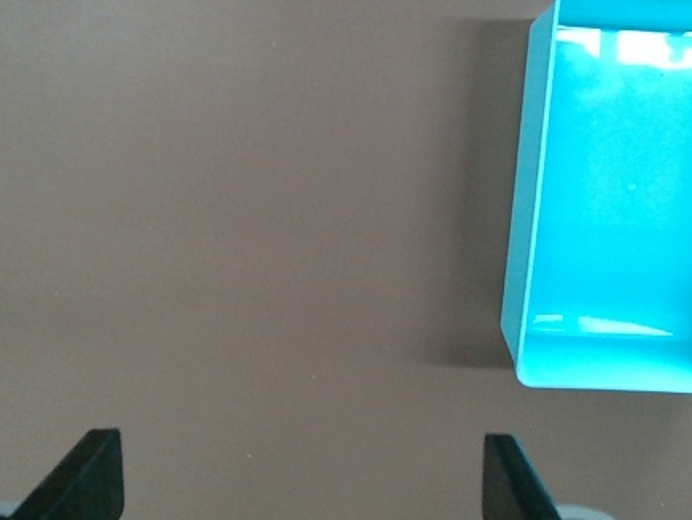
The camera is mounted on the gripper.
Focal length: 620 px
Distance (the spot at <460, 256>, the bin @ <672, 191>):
207 mm
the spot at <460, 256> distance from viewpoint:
595 mm
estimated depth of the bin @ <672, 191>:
572 mm
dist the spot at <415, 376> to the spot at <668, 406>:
259 mm
